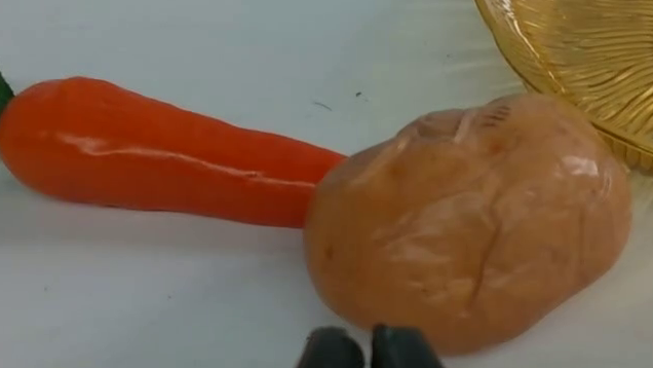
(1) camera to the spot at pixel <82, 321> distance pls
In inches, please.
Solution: 11.0 inches.
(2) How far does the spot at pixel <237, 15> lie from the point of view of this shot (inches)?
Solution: 15.5 inches.
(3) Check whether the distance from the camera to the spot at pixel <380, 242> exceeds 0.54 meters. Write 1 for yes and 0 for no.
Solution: 0
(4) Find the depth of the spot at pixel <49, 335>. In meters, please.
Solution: 0.276 meters.
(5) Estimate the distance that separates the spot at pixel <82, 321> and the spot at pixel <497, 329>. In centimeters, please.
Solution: 12.4 centimeters.
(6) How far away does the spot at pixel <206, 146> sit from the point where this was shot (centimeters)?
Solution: 28.9 centimeters.
